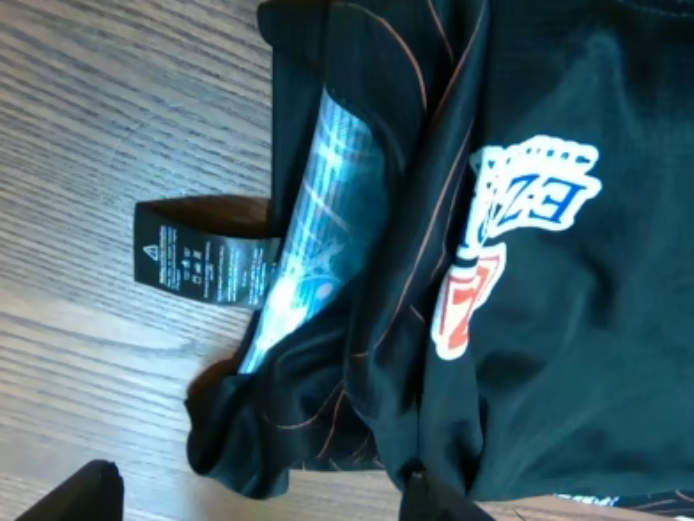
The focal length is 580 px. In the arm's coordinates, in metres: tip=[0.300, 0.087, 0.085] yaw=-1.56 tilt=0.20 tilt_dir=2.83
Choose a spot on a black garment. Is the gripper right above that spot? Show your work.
Black garment: pixel (636, 385)
Where the gripper would land: (284, 222)
Gap right in the picture ≈ 0.113 m
Gap up in the picture ≈ -0.048 m
Picture right, in the arm's axes = (cos(yaw), sin(yaw)) = (cos(-1.56), sin(-1.56)) = (0.011, -1.000)
Picture up, in the arm's axes = (-sin(yaw), cos(yaw)) = (1.000, 0.011)
Move = gap right · picture right + gap up · picture up = 0.113 · (0.011, -1.000) + (-0.048) · (1.000, 0.011) = (-0.047, -0.114) m
Target = tip + move = (0.300, 0.087) + (-0.047, -0.114) = (0.253, -0.027) m
Length of the move = √((-0.047)² + (-0.114)²) = 0.123 m
Lined up (within 0.02 m)? 0.123 ≥ 0.02, so no
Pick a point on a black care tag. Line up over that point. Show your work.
Black care tag: pixel (215, 268)
Where the gripper would land: (284, 222)
Gap right in the picture ≈ -0.021 m
Gap up in the picture ≈ -0.018 m
Picture right, in the arm's axes = (cos(yaw), sin(yaw)) = (cos(-1.56), sin(-1.56)) = (0.011, -1.000)
Picture up, in the arm's axes = (-sin(yaw), cos(yaw)) = (1.000, 0.011)
Move = gap right · picture right + gap up · picture up = -0.021 · (0.011, -1.000) + (-0.018) · (1.000, 0.011) = (-0.018, 0.021) m
Target = tip + move = (0.300, 0.087) + (-0.018, 0.021) = (0.282, 0.108) m
Length of the move = √((-0.018)² + 0.021²) = 0.028 m
Lined up before the move (within 0.02 m)? 0.028 ≥ 0.02, so no
